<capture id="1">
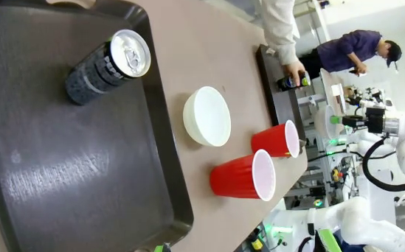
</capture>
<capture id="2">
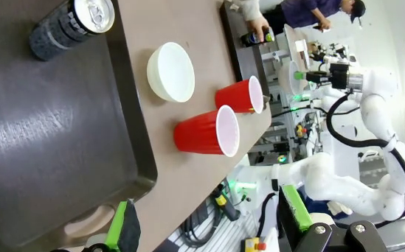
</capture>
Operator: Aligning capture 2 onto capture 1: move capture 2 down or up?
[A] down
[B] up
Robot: [A]
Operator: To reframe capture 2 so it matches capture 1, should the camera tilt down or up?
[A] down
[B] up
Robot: [B]
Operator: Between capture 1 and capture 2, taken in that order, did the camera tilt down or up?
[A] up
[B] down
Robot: [B]
